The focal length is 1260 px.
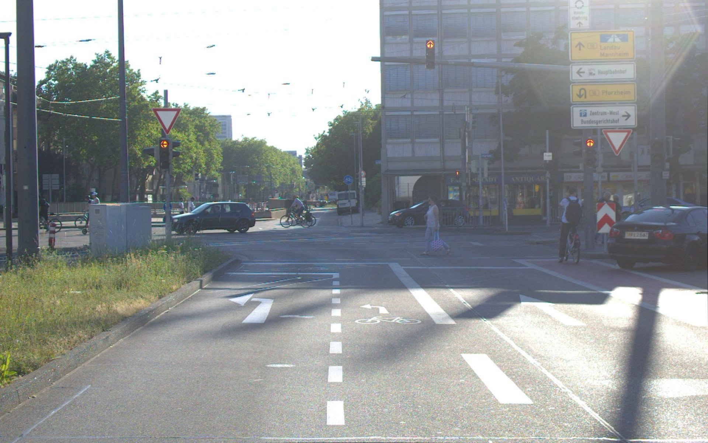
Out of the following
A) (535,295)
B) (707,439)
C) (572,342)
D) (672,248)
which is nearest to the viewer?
(707,439)

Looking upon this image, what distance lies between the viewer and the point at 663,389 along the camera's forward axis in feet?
33.9

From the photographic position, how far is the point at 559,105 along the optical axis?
7710 centimetres

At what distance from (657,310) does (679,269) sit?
10.1m

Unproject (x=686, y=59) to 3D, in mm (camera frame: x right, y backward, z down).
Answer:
(19075, -71926, -8891)

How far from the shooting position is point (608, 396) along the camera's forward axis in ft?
32.9

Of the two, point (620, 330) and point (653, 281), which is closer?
point (620, 330)

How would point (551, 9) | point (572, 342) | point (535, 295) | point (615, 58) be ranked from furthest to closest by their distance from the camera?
1. point (551, 9)
2. point (615, 58)
3. point (535, 295)
4. point (572, 342)

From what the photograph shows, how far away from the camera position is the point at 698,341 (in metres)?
14.0

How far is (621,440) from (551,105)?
70.2 metres

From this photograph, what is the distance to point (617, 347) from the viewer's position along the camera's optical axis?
1327cm

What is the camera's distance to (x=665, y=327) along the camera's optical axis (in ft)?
50.9

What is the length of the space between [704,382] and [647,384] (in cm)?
64

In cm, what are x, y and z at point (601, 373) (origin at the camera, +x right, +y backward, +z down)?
(223, -1126, 138)

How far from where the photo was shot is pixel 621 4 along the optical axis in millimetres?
76977

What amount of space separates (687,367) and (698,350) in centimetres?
149

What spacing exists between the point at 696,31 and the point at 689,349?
67142 mm

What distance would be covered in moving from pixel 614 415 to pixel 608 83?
27.8 meters

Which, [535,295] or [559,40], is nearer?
[535,295]

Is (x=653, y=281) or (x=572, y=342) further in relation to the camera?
(x=653, y=281)

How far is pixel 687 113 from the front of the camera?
7685cm

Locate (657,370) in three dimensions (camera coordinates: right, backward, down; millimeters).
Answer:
(2777, -11470, 1384)

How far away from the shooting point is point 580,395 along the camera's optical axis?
1006 centimetres
